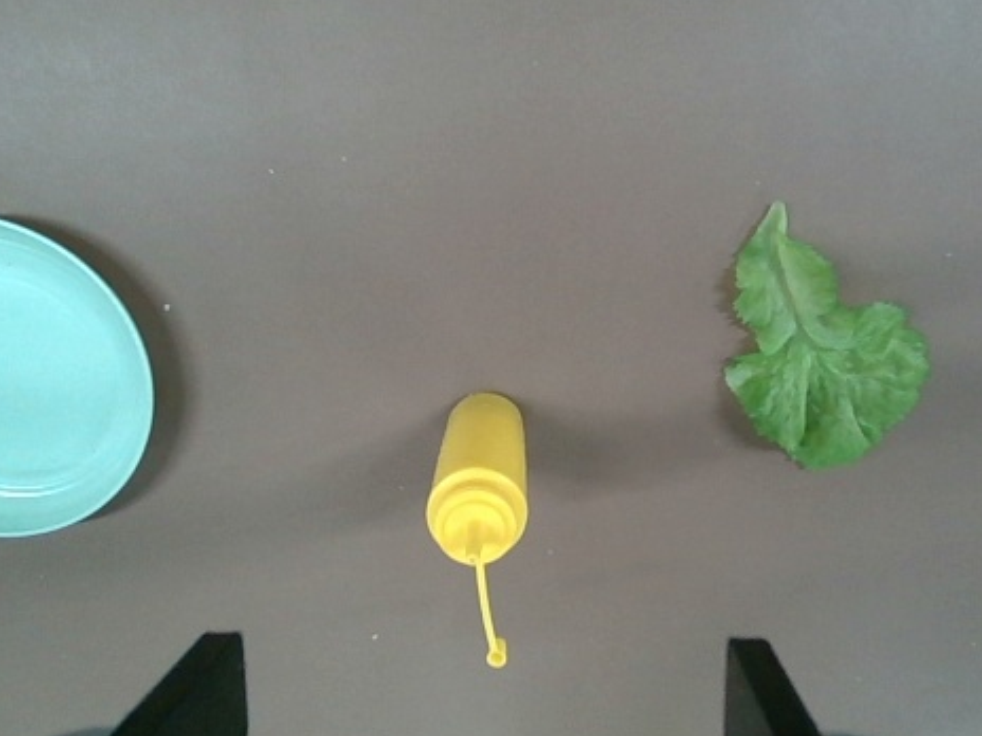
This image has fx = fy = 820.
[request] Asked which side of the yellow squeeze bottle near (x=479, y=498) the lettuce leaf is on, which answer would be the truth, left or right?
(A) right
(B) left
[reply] A
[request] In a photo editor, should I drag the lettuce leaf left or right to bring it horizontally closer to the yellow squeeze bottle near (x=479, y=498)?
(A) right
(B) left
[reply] B
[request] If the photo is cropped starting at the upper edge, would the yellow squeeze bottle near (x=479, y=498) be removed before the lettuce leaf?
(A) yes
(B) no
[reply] B
